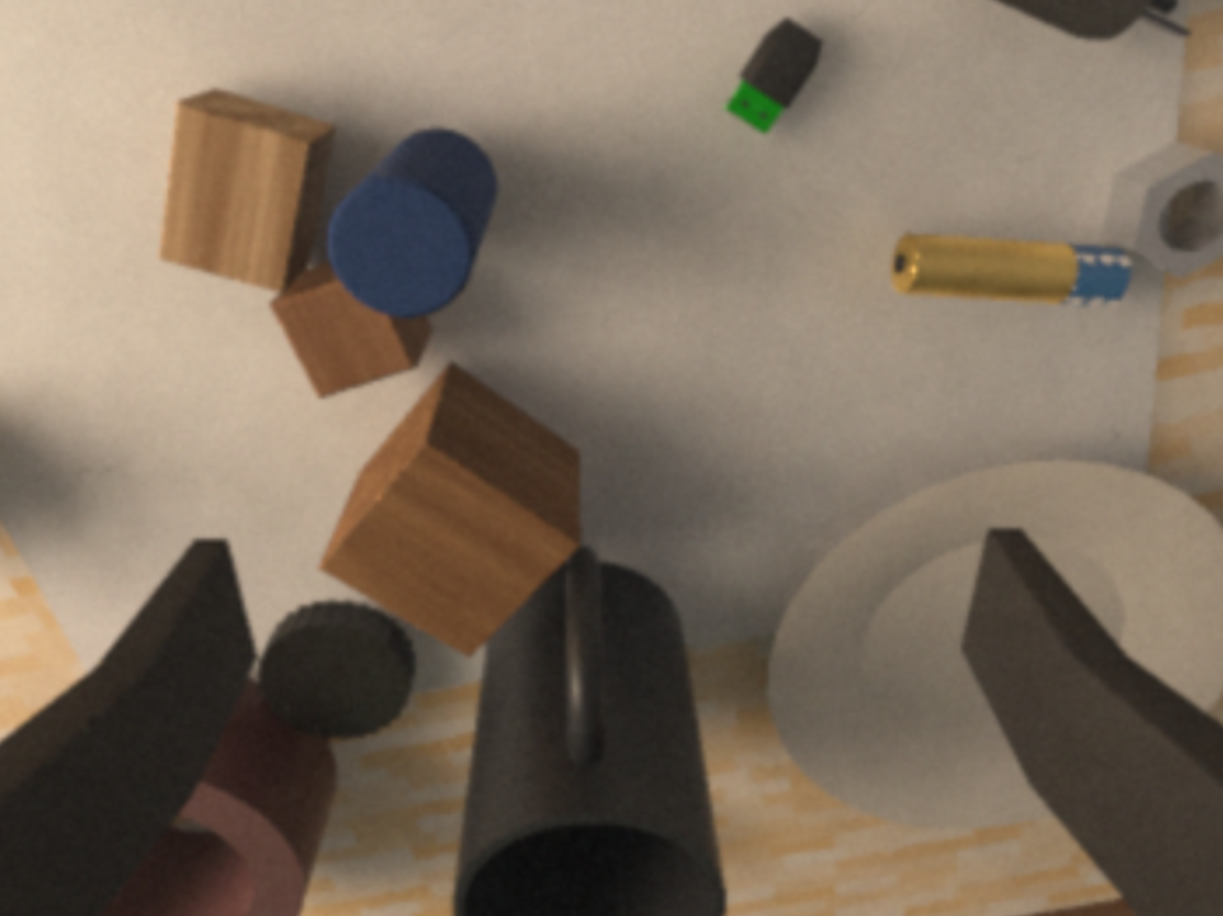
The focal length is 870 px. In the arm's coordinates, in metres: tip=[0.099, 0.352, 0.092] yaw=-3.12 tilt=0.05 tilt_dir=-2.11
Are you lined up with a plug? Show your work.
Plug: pixel (773, 75)
Spot straight below the gripper: (590, 272)
Error right in the picture ≈ 0.051 m
Error up in the picture ≈ 0.059 m
Picture right, in the arm's axes = (cos(yaw), sin(yaw)) = (cos(-3.12), sin(-3.12)) = (-1.000, -0.022)
Picture up, in the arm's axes = (-sin(yaw), cos(yaw)) = (0.022, -1.000)
Move = error right × picture right + error up × picture up = 0.051 × (-1.000, -0.022) + 0.059 × (0.022, -1.000) = (-0.050, -0.060) m
New position = tip + move = (0.099, 0.352) + (-0.050, -0.060) = (0.049, 0.292) m
Length of the move = √((-0.050)² + (-0.060)²) = 0.078 m
Lined up (within 0.02 m)? 0.078 ≥ 0.02, so no
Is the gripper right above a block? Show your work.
Block: pixel (459, 512)
Spot straight below the gripper: (590, 272)
Error right in the picture ≈ -0.038 m
Error up in the picture ≈ -0.051 m
Picture right, in the arm's axes = (cos(yaw), sin(yaw)) = (cos(-3.12), sin(-3.12)) = (-1.000, -0.022)
Picture up, in the arm's axes = (-sin(yaw), cos(yaw)) = (0.022, -1.000)
Move = error right × picture right + error up × picture up = -0.038 × (-1.000, -0.022) + (-0.051) × (0.022, -1.000) = (0.037, 0.052) m
New position = tip + move = (0.099, 0.352) + (0.037, 0.052) = (0.136, 0.404) m
Length of the move = √(0.037² + 0.052²) = 0.064 m
Lined up (within 0.02 m)? 0.064 ≥ 0.02, so no
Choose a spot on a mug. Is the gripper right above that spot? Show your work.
Mug: pixel (641, 774)
Spot straight below the gripper: (590, 272)
Error right in the picture ≈ 0.011 m
Error up in the picture ≈ -0.112 m
Picture right, in the arm's axes = (cos(yaw), sin(yaw)) = (cos(-3.12), sin(-3.12)) = (-1.000, -0.022)
Picture up, in the arm's axes = (-sin(yaw), cos(yaw)) = (0.022, -1.000)
Move = error right × picture right + error up × picture up = 0.011 × (-1.000, -0.022) + (-0.112) × (0.022, -1.000) = (-0.013, 0.112) m
New position = tip + move = (0.099, 0.352) + (-0.013, 0.112) = (0.086, 0.464) m
Length of the move = √((-0.013)² + 0.112²) = 0.113 m
Lined up (within 0.02 m)? 0.113 ≥ 0.02, so no
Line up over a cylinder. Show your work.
Cylinder: pixel (414, 225)
Spot straight below the gripper: (590, 272)
Error right in the picture ≈ -0.040 m
Error up in the picture ≈ 0.034 m
Picture right, in the arm's axes = (cos(yaw), sin(yaw)) = (cos(-3.12), sin(-3.12)) = (-1.000, -0.022)
Picture up, in the arm's axes = (-sin(yaw), cos(yaw)) = (0.022, -1.000)
Move = error right × picture right + error up × picture up = -0.040 × (-1.000, -0.022) + 0.034 × (0.022, -1.000) = (0.041, -0.033) m
New position = tip + move = (0.099, 0.352) + (0.041, -0.033) = (0.140, 0.319) m
Length of the move = √(0.041² + (-0.033)²) = 0.053 m
Lined up to begin with (within 0.02 m)? 0.053 ≥ 0.02, so no
